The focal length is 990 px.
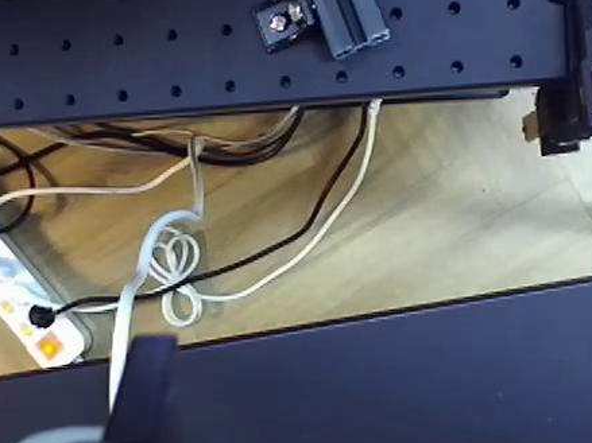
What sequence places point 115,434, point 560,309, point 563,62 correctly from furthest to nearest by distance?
point 560,309 → point 563,62 → point 115,434

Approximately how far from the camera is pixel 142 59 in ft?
1.764

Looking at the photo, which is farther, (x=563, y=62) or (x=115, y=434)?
(x=563, y=62)

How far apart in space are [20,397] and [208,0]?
0.283 m

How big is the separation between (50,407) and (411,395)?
9.06 inches

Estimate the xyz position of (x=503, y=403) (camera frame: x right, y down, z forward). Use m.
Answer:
(0.125, 0.110, 0.595)

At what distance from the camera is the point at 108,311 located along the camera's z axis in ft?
4.567

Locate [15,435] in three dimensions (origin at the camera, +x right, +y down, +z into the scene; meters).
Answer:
(-0.182, 0.139, 0.629)

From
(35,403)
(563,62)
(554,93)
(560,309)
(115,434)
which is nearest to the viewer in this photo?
(115,434)

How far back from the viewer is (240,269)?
1.380 metres

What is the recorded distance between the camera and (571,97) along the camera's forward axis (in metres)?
0.513

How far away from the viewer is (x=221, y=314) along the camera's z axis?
138.4cm

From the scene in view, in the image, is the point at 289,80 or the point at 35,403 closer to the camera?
the point at 289,80

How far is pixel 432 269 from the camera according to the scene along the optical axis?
1351mm

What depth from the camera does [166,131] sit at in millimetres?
1366

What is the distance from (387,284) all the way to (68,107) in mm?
867

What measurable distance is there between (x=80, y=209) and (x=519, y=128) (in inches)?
24.19

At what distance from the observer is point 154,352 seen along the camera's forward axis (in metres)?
0.148

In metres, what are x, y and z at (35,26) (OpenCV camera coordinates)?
(-0.143, -0.107, 0.544)

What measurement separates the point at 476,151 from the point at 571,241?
0.173 meters

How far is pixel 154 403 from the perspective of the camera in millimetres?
132

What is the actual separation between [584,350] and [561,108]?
0.147 m
